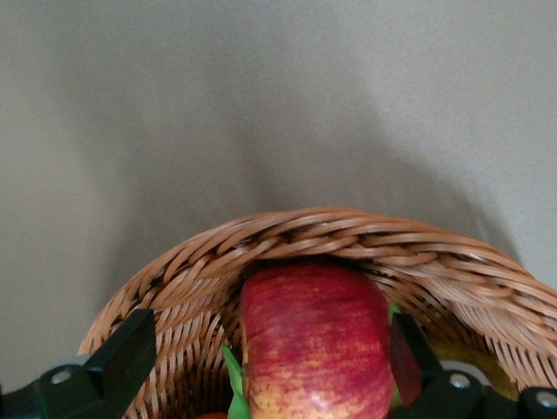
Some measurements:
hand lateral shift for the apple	0.6 inches right
